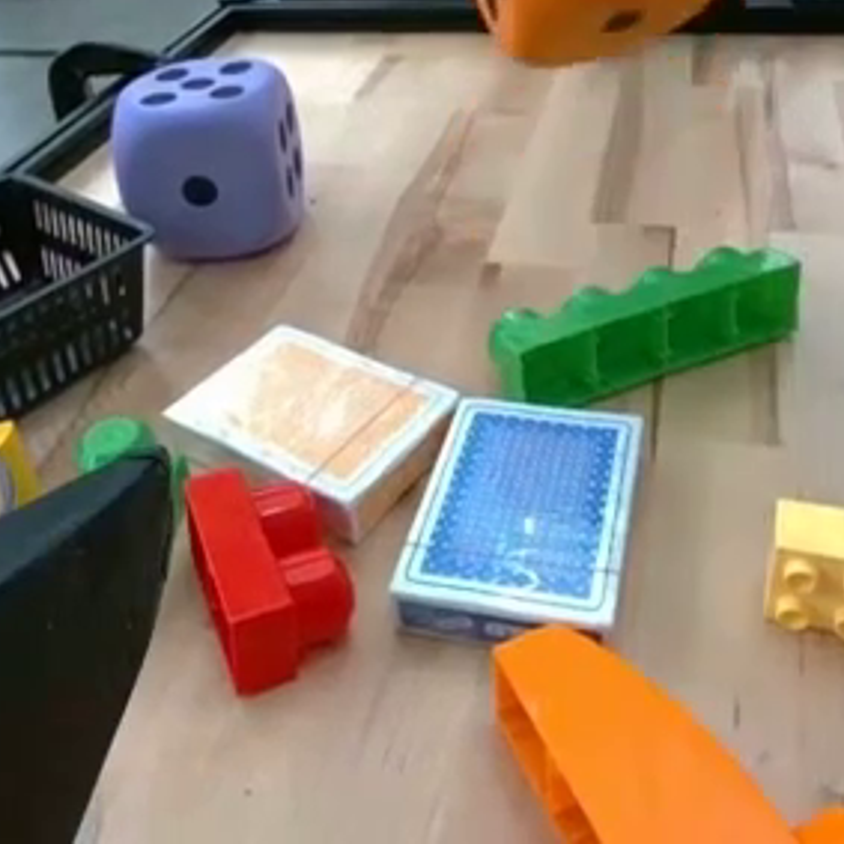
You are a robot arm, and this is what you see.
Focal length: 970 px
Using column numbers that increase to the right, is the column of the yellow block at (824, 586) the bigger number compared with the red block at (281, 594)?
yes
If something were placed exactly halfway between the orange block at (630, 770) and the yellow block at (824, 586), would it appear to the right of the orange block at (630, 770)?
yes
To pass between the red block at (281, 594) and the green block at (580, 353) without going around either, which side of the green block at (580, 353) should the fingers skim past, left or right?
left
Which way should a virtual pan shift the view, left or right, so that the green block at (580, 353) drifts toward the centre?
right
